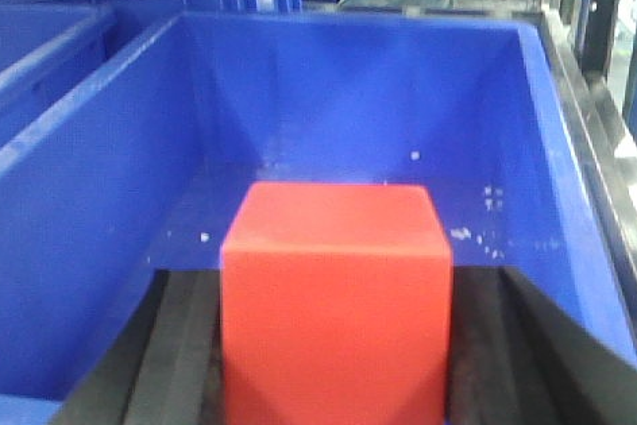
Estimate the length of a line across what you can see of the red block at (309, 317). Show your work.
Real size ≈ 3.5 cm
Opposite edges: (222, 316), (450, 321)
Apparent size = √((450 - 222)² + (321 - 316)²) = 228 px
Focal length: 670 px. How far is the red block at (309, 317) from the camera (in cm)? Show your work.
Distance = focal length · real size / apparent size = 670 · 3.5 / 228 = 10.3 cm
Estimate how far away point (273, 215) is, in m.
0.108
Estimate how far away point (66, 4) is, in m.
0.684
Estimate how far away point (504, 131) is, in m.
0.621
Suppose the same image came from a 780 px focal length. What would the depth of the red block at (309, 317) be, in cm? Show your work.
Distance = focal length · real size / apparent size = 780 · 3.5 / 228 = 12.0 cm
